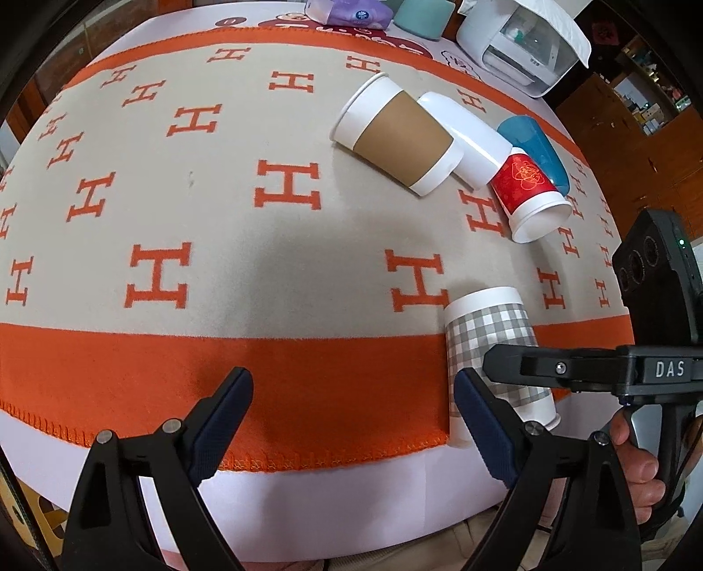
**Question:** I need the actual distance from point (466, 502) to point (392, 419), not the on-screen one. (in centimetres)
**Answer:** 10.6

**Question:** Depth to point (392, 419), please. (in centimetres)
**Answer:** 15.3

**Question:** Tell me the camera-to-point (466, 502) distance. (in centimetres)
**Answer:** 15.0

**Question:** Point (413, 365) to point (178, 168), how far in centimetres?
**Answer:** 21.8

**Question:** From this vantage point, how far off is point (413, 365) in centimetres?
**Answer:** 16.5

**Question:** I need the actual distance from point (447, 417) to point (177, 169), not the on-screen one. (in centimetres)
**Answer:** 26.2

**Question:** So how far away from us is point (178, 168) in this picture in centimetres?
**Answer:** 15.5

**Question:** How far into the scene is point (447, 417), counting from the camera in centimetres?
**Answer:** 16.2

